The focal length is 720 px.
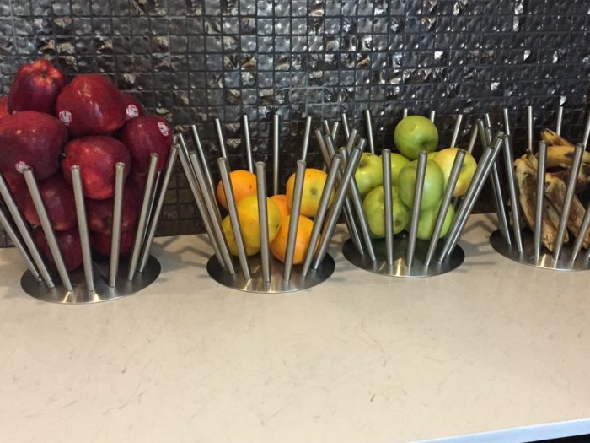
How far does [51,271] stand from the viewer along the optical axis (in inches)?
38.6

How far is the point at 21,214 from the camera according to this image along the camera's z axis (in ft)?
3.01

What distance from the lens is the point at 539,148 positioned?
0.98 m

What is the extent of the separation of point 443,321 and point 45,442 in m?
0.47

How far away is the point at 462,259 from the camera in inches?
41.1

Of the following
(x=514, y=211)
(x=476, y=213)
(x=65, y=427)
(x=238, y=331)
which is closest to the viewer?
(x=65, y=427)

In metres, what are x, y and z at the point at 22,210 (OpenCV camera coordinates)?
(-0.34, -0.01, 0.93)

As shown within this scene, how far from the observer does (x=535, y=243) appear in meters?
1.04

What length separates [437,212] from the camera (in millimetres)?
1018

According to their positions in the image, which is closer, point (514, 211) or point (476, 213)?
point (514, 211)

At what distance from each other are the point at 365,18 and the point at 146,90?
35cm

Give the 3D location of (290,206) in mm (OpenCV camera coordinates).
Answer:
(-6, -21, 1005)

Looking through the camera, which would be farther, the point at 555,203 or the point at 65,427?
the point at 555,203

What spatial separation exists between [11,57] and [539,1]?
2.64 feet

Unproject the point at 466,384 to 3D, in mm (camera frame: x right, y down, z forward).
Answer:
(182, 173, 750)

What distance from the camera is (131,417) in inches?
27.8

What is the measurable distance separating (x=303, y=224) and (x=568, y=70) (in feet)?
1.80

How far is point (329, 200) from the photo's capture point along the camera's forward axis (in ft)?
3.14

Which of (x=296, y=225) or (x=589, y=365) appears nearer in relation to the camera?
(x=589, y=365)

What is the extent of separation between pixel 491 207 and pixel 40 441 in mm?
840

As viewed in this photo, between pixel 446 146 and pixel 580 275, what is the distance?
31 centimetres

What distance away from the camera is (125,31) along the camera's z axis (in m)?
1.03

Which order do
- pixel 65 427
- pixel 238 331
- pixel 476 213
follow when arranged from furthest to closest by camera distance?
pixel 476 213
pixel 238 331
pixel 65 427
